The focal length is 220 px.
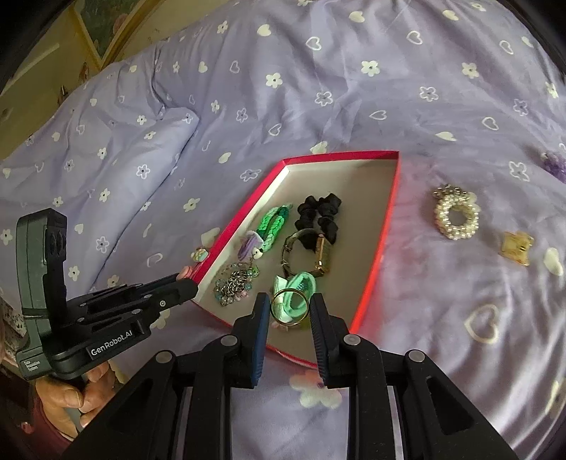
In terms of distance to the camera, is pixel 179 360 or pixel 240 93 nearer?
pixel 179 360

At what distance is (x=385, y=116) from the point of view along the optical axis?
0.342m

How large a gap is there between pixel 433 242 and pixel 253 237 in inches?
8.09

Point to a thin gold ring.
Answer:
(288, 306)

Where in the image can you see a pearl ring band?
(456, 218)

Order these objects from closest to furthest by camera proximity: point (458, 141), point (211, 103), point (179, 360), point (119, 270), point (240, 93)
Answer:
point (179, 360), point (458, 141), point (119, 270), point (240, 93), point (211, 103)

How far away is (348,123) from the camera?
38.3cm

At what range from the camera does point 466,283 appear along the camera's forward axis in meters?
0.148

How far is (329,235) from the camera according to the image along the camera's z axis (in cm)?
23.1

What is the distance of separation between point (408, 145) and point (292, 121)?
0.273 meters

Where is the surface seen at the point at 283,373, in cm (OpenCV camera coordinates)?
(-0.3, 10.1, 14.7)

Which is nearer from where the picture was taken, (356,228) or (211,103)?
(356,228)

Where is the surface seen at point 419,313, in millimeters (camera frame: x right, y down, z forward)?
(112, 60, 153)

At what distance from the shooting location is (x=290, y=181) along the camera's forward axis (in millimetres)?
364

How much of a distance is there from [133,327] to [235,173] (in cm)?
38.8

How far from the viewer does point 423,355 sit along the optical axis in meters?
0.064

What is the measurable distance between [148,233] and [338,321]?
1.601ft

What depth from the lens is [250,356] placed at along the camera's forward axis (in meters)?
0.073

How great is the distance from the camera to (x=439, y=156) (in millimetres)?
247
